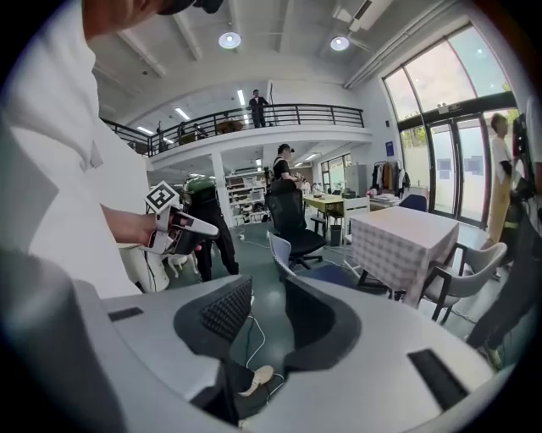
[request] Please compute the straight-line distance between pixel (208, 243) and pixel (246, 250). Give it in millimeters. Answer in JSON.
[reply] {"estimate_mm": 832}
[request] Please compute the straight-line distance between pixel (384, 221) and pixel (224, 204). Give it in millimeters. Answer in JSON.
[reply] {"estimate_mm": 3640}
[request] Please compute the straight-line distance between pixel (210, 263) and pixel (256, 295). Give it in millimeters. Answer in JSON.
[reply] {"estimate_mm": 837}
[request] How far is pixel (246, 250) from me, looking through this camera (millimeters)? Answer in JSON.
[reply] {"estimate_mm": 2353}
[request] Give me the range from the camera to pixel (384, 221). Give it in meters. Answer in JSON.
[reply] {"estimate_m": 0.761}
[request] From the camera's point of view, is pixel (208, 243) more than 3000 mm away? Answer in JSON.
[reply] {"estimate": false}
